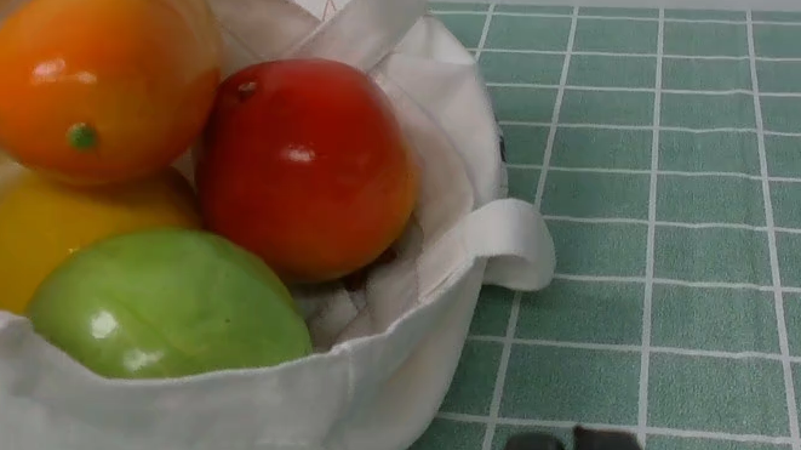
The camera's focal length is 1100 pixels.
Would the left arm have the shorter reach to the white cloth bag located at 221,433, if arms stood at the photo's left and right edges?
Yes.
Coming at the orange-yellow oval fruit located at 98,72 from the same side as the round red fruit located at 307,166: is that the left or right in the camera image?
Right.
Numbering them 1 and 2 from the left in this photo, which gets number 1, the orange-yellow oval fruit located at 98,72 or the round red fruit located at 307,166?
The orange-yellow oval fruit.
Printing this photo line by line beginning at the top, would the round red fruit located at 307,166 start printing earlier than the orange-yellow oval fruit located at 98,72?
No.
